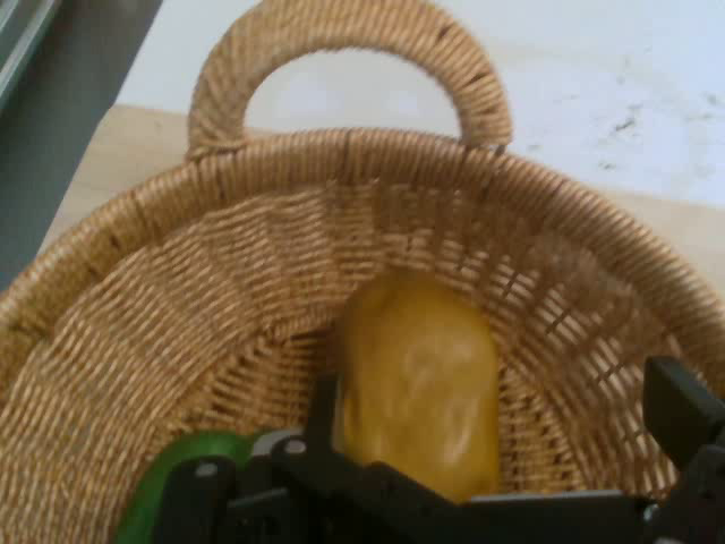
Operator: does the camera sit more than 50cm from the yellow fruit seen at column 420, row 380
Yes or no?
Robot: No
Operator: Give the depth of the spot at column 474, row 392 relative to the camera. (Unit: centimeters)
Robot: 21.3cm
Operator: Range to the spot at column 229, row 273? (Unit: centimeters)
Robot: 25.6cm
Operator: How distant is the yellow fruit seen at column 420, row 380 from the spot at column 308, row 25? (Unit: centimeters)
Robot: 11.2cm
